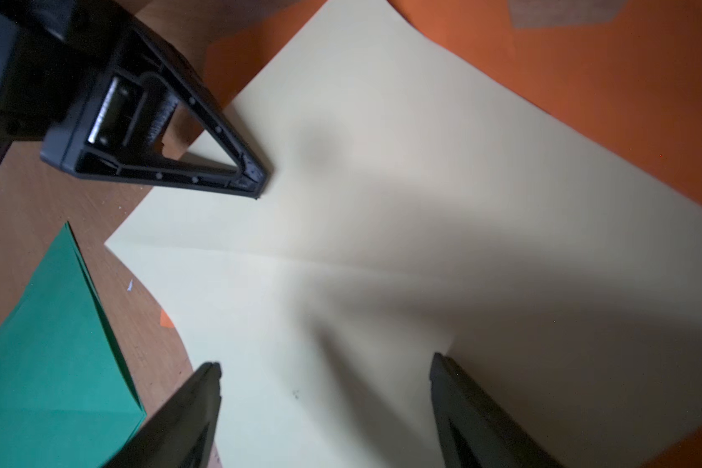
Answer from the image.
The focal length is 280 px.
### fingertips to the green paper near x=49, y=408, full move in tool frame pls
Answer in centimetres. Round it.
Left 19 centimetres, down 11 centimetres, forward 5 centimetres.

